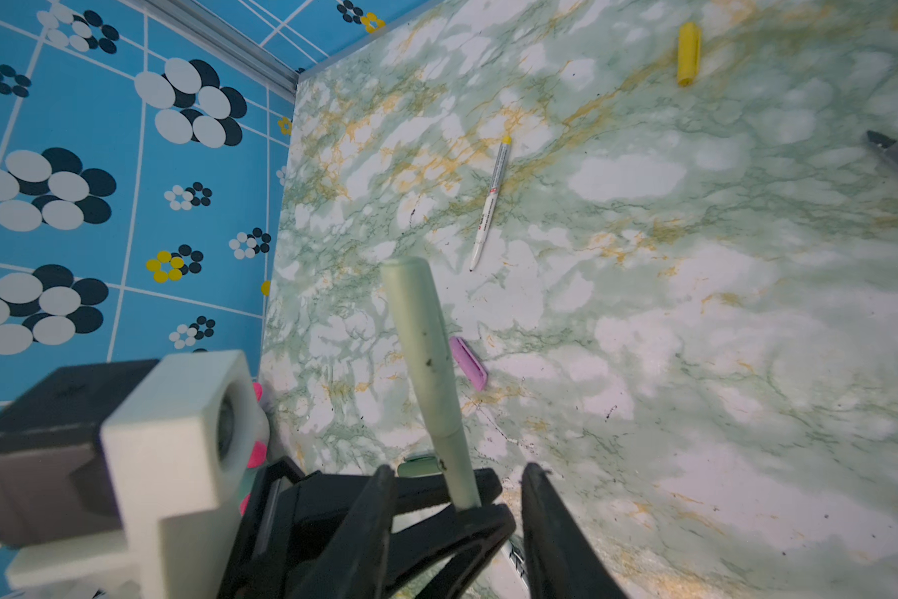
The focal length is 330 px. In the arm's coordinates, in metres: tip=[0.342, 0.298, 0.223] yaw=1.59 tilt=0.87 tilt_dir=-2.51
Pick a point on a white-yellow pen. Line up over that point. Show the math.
White-yellow pen: at (506, 140)
Going straight down, the gripper lands at: (601, 405)
Gap right in the image ~ -0.063 m
Gap up in the image ~ 0.232 m
Image right, in the arm's axes = (cos(yaw), sin(yaw)) = (cos(1.59), sin(1.59)) = (-0.019, 1.000)
Image up, in the arm's axes = (-sin(yaw), cos(yaw)) = (-1.000, -0.019)
Move = gap right * image right + gap up * image up = -0.063 * (-0.019, 1.000) + 0.232 * (-1.000, -0.019) = (-0.231, -0.067) m
Goal = tip + move = (0.342, 0.298) + (-0.231, -0.067) = (0.111, 0.231) m
Distance to move = sqrt((-0.231)**2 + (-0.067)**2) = 0.241 m
Lined up already (within 0.02 m)? 0.241 >= 0.02, so no
